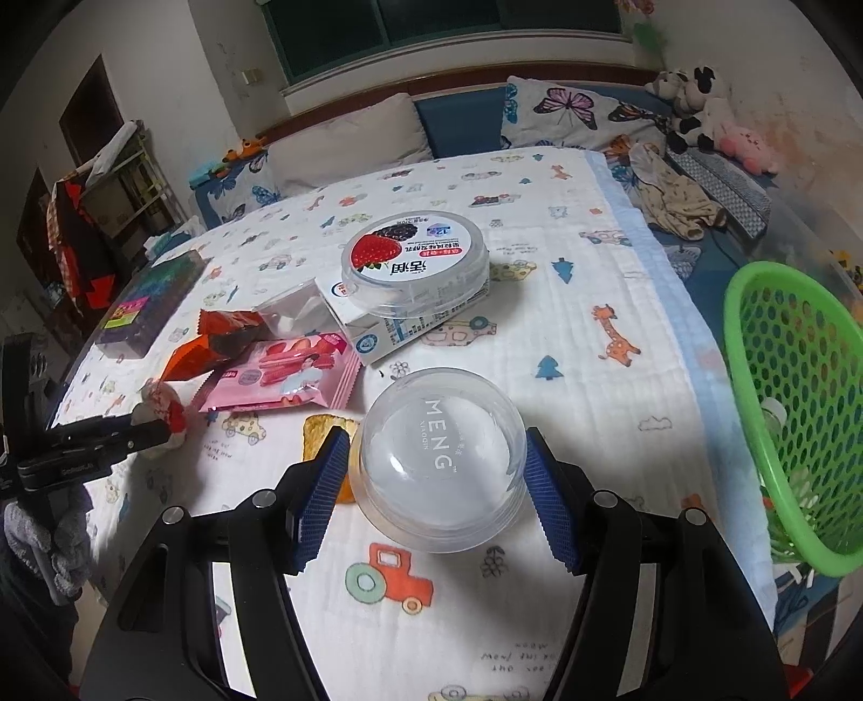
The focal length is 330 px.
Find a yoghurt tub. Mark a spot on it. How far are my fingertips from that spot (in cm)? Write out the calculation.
Where the fingertips would meet: pixel (437, 439), depth ≈ 12.9 cm
Yoghurt tub: pixel (416, 265), depth ≈ 18.0 cm
Forward = object depth - fingertip depth = 18.0 - 12.9 = 5.1 cm
Right of the fingertips ≈ -1.1 cm
Down from the fingertips ≈ -8.2 cm
Distance = sqrt(forward^2 + right^2 + down^2) = sqrt(5.1^2 + (-1.1)^2 + (-8.2)^2) = 9.7 cm
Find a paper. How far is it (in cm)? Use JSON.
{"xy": [162, 410], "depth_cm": 18.9}
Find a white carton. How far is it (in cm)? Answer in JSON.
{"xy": [378, 335], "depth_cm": 20.4}
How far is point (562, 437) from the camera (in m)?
0.160
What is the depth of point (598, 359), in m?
0.185
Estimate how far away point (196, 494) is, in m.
0.180
